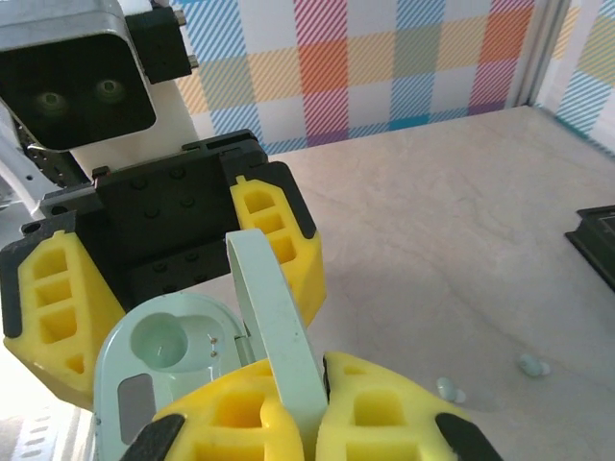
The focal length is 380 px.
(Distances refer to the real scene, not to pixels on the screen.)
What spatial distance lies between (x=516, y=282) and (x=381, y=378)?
0.445 meters

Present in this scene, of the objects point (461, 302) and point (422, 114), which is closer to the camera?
point (461, 302)

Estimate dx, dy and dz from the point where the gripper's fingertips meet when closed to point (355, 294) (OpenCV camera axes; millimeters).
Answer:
(62, 41, 366)

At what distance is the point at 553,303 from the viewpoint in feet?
1.387

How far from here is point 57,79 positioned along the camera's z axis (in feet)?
0.359

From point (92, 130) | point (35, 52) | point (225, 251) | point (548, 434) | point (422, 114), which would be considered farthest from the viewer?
point (422, 114)

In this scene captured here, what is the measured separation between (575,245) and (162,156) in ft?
1.688

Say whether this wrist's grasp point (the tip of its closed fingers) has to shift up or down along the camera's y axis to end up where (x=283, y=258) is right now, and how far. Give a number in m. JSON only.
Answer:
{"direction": "up", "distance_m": 0.025}

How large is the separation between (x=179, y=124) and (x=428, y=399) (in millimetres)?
145

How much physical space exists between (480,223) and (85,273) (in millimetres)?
510

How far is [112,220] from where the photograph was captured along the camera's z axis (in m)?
0.161

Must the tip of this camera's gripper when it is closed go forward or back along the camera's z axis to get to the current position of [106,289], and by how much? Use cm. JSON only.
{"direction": "forward", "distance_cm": 5.1}

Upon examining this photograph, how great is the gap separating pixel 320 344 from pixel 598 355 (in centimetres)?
28.0

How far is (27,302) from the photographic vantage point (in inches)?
4.76

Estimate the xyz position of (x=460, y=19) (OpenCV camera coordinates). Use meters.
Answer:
(0.281, -0.378, 0.665)

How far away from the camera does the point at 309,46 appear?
0.644 m

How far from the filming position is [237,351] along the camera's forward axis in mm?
105

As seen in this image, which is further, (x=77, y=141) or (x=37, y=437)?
(x=37, y=437)

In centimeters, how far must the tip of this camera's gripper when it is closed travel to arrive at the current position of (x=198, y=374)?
3.1

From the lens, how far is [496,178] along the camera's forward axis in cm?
59.2

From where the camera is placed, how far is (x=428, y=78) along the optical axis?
728 millimetres

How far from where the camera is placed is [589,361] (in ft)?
1.223

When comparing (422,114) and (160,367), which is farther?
(422,114)

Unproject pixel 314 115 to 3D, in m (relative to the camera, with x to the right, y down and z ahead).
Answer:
(0.023, -0.226, 0.733)

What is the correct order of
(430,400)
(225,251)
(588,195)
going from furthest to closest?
(588,195), (225,251), (430,400)

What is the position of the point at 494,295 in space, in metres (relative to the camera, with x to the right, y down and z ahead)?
(0.224, 0.074, 0.439)

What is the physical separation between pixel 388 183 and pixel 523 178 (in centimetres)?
20.8
